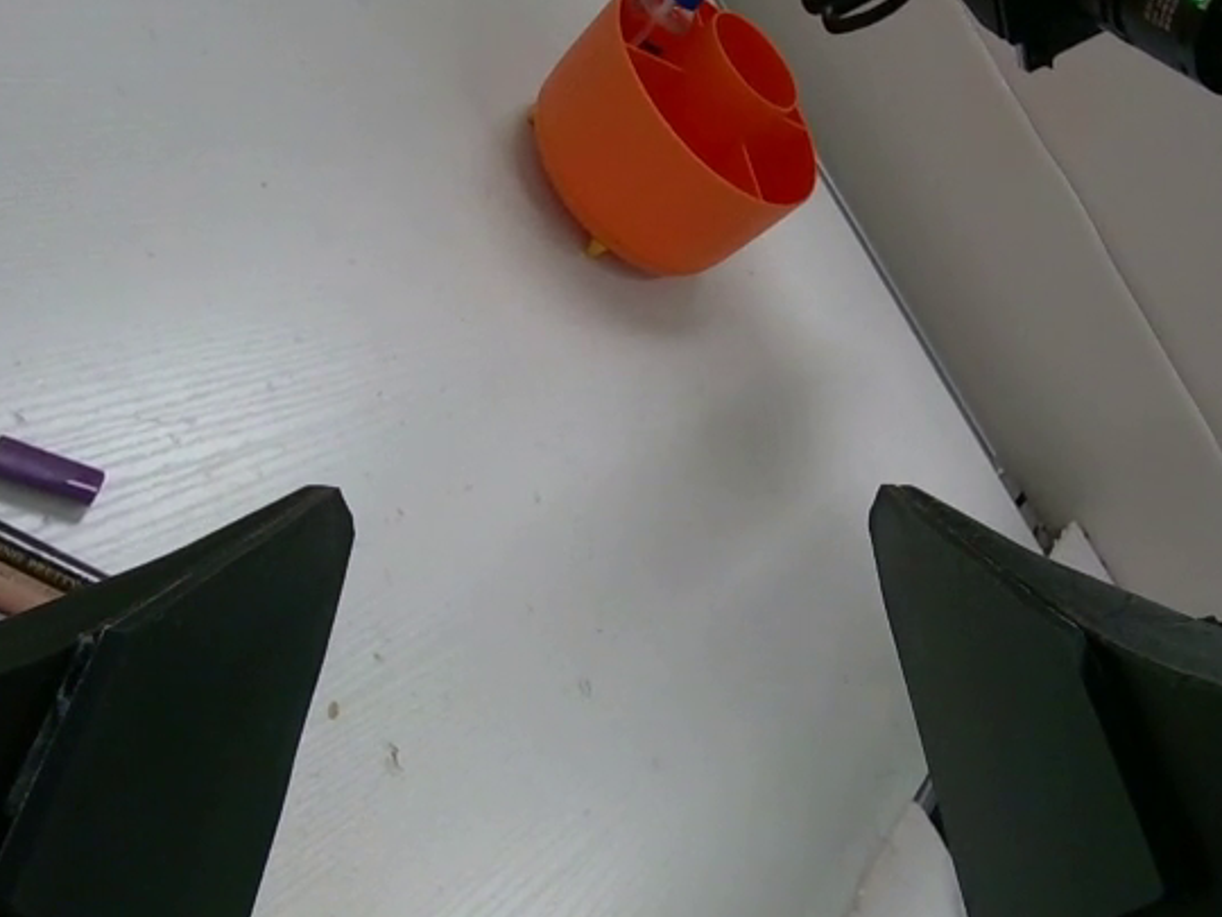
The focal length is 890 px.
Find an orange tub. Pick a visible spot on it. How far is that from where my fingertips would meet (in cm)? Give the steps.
Where the fingertips would meet: pixel (607, 503), depth: about 14.9 cm
Orange tub: pixel (677, 155), depth: about 42.6 cm
Ahead = object depth - fingertip depth = 42.6 - 14.9 = 27.7 cm
Right of the fingertips: about 2.3 cm
Down from the fingertips: about -13.7 cm
Distance = sqrt(ahead^2 + right^2 + down^2) = sqrt(27.7^2 + 2.3^2 + (-13.7)^2) = 31.0 cm
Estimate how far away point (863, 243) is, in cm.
76.6
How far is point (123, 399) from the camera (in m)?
0.296
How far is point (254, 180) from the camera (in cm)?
36.8
